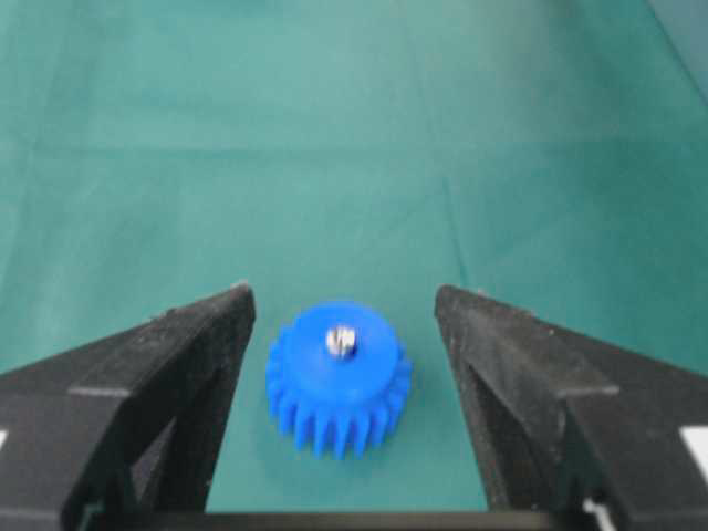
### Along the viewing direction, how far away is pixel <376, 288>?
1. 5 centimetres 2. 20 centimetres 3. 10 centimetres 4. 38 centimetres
4

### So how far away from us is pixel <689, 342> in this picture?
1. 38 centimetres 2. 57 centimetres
1

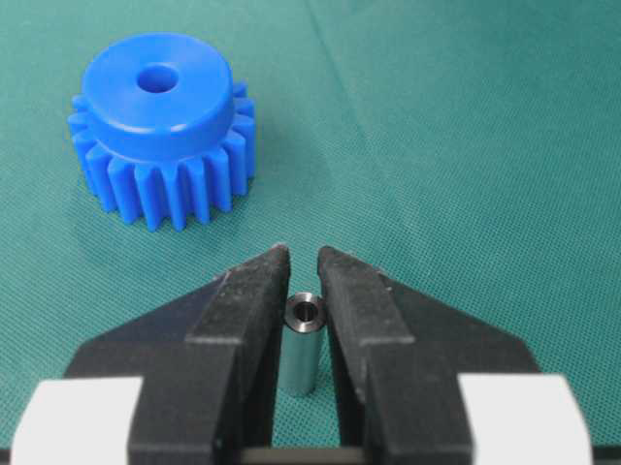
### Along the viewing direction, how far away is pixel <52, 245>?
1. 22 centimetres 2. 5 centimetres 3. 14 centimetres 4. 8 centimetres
1

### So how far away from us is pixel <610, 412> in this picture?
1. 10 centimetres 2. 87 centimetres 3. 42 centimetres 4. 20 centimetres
4

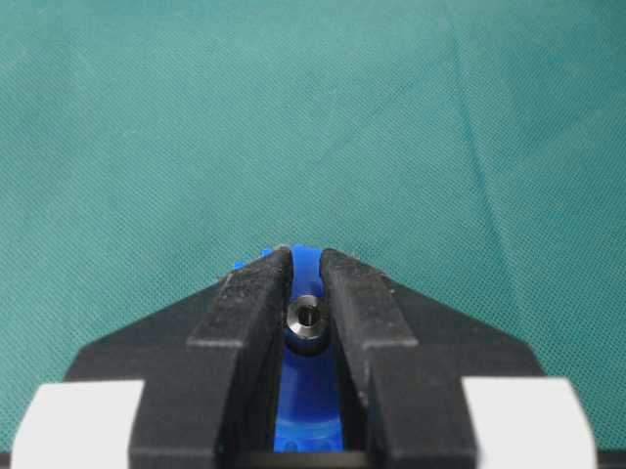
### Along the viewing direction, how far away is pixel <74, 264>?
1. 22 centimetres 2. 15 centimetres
1

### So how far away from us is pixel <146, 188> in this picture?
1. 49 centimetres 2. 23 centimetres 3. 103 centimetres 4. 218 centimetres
2

